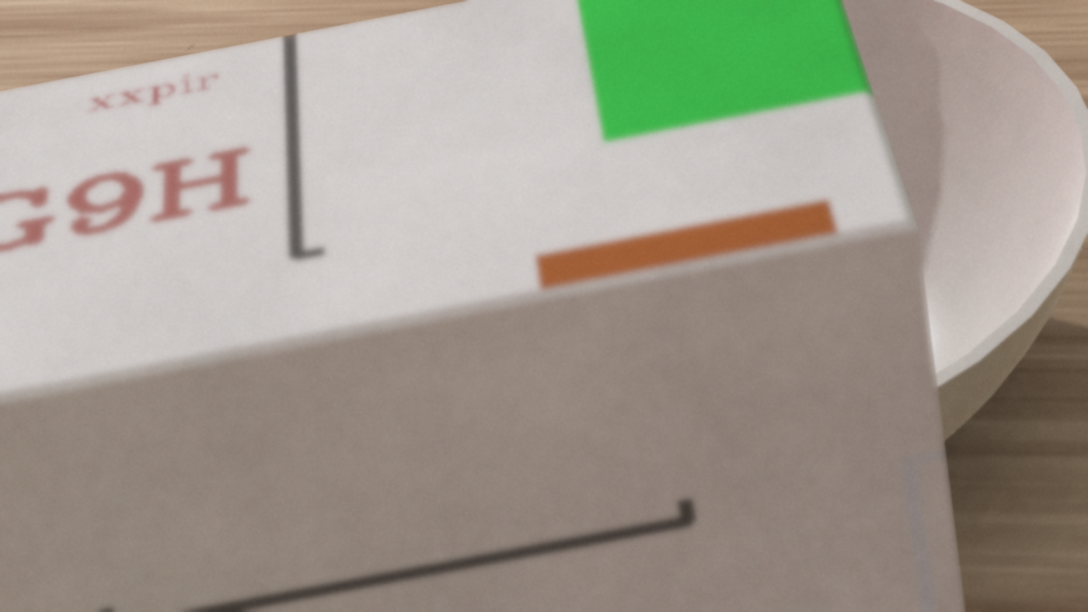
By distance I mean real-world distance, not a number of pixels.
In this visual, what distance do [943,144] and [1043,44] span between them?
9.0cm

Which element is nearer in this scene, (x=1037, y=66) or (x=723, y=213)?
(x=723, y=213)

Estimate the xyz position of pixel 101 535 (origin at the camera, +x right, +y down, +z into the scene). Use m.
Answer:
(-0.046, 0.024, 0.317)

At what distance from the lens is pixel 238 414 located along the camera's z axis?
1.016 ft

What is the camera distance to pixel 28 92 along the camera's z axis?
13.96 inches

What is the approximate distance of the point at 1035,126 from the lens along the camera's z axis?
605 millimetres

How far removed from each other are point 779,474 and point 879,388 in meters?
0.01

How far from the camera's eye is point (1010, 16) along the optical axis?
0.72 meters

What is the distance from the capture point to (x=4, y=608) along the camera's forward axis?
1.056 ft

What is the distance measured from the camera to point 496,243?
313mm

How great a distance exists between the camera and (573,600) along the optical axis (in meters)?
0.33

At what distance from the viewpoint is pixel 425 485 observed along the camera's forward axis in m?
0.32

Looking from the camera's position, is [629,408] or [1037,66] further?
[1037,66]

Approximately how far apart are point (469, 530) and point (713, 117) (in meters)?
0.05

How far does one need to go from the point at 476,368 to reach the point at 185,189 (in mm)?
44

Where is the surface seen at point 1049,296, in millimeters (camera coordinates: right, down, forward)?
(90, -2, 545)

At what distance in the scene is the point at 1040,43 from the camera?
71.0 centimetres

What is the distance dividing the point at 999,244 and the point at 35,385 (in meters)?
0.33

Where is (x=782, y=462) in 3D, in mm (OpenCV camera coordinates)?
(25, 16, 319)

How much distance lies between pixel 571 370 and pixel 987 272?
1.017ft
